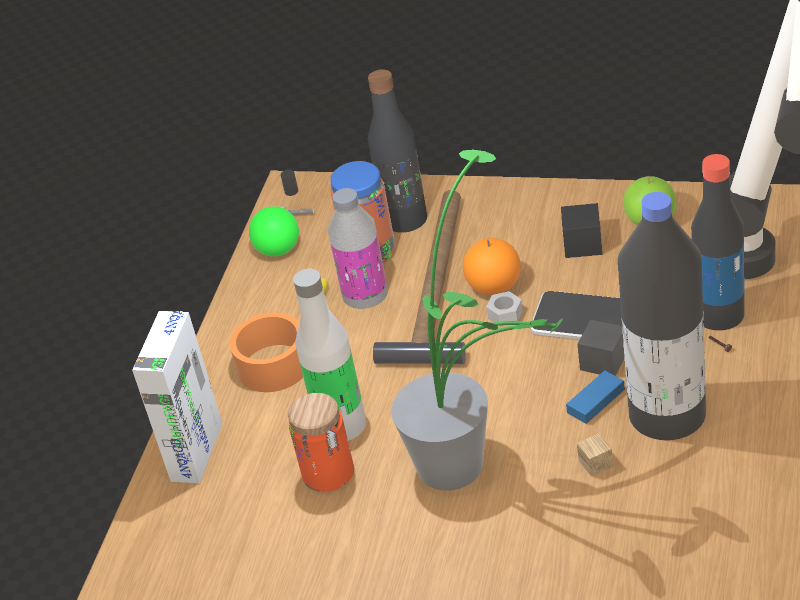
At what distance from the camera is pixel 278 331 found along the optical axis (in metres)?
2.080

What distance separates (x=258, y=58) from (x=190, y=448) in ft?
7.137

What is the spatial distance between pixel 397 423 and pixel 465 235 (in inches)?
17.58

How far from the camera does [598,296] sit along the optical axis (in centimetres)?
206.7

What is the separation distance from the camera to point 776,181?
10.938ft

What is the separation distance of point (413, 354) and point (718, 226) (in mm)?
395

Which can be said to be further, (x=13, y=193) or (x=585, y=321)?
(x=13, y=193)

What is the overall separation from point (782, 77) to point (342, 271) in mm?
589

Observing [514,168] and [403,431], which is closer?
[403,431]

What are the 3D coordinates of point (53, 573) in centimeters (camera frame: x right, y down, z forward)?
(-58.8, 46.4, 283.0)

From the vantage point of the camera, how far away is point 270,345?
6.878ft

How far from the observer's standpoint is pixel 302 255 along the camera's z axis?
2.223m

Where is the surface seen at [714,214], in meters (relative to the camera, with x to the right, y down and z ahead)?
(0.358, -0.097, 1.901)

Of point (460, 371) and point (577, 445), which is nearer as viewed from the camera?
point (577, 445)

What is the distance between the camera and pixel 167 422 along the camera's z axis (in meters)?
1.873

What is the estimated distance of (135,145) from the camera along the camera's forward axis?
3749 millimetres

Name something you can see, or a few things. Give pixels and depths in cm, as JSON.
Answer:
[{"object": "bottle", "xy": [720, 247], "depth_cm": 191.7}]

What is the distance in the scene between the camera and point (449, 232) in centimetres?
218.1
